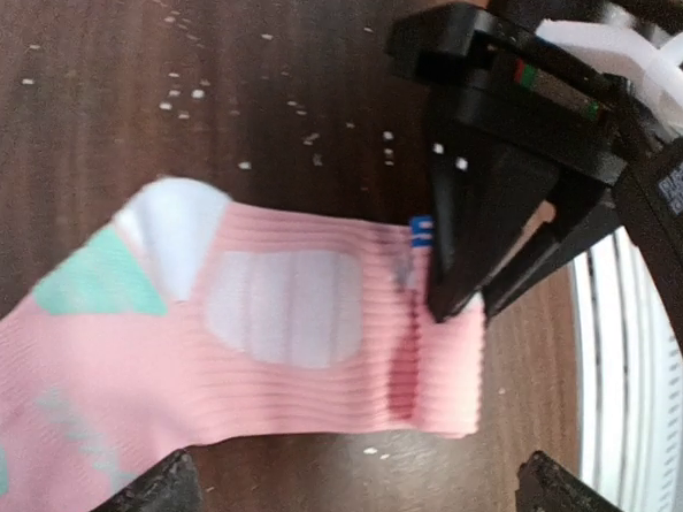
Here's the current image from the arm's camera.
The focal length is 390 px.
Move the end effector until it points at the pink sock near (299,336) — how far in each direction, sideways and vertical? No need to be exact. Write numbers in words. One inch left, zero inches up
Moving forward 3 inches along where it's aimed, does the hand stay short of the pink sock near (299,336)? Nope
